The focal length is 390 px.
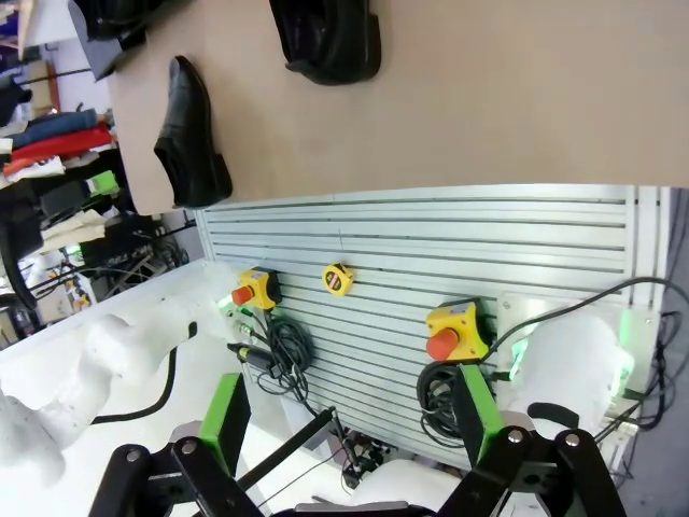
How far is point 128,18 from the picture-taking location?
0.509m

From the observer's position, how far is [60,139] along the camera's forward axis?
4.466 ft

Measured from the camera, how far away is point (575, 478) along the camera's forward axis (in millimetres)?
76

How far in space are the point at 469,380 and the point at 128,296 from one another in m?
2.075

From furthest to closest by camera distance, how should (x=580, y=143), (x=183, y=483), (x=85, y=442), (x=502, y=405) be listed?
1. (x=85, y=442)
2. (x=502, y=405)
3. (x=580, y=143)
4. (x=183, y=483)

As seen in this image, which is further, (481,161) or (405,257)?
(405,257)

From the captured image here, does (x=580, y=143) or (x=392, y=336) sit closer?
(x=580, y=143)

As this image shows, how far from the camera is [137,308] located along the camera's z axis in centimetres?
180.2

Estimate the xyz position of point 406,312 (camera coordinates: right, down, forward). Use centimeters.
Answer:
(11.0, 8.5, 68.0)

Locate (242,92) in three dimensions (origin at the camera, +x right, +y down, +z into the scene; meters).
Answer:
(-0.152, -0.259, 0.535)

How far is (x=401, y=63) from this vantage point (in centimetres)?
37.2

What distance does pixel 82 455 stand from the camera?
142.5cm

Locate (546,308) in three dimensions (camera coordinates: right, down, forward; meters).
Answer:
(0.285, 0.062, 0.500)

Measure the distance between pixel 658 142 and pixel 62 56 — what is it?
6.264m

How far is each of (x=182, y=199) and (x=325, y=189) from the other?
25.5cm

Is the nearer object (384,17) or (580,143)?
(580,143)

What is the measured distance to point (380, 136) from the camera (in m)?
0.424

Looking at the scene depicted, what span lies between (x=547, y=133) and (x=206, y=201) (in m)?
0.508

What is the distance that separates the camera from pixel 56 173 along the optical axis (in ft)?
4.466

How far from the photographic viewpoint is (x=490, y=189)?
1.641 ft

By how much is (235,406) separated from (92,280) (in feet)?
11.759

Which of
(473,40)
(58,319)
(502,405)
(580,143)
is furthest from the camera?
(58,319)
